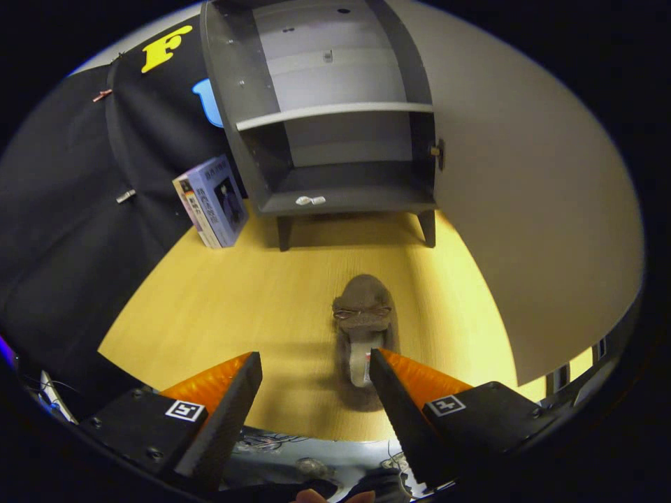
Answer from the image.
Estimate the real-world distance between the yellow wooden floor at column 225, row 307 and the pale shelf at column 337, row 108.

About 47.5 cm

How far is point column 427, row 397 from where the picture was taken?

About 7.7 cm

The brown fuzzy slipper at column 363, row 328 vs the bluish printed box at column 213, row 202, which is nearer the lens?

The brown fuzzy slipper

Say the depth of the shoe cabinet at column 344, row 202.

About 42.9 cm

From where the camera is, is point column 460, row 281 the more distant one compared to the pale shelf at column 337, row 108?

Yes

